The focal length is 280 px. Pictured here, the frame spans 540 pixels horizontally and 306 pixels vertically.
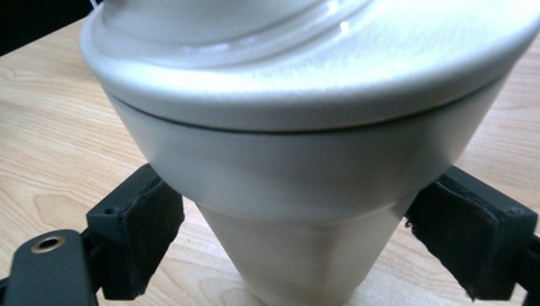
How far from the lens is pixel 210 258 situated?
0.536 ft

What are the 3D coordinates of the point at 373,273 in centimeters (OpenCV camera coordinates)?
(5.7, 6.6, 15.0)

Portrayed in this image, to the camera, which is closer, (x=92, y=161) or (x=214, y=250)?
(x=214, y=250)

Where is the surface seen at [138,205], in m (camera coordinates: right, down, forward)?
(-0.032, 0.013, 0.066)

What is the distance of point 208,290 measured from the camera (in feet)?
0.497

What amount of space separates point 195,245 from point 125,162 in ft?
0.349

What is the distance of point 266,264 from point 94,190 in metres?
0.181

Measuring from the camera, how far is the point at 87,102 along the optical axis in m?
0.304

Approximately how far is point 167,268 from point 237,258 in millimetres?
84

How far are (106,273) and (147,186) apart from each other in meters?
0.022

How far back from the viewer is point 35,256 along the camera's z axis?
0.054 m

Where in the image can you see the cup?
[299,191]

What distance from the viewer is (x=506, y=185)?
0.585 feet

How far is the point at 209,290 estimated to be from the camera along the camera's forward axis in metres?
0.151

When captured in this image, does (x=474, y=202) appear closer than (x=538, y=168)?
Yes

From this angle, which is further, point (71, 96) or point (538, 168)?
point (71, 96)

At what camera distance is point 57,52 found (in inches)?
16.14

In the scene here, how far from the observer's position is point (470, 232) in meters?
0.066
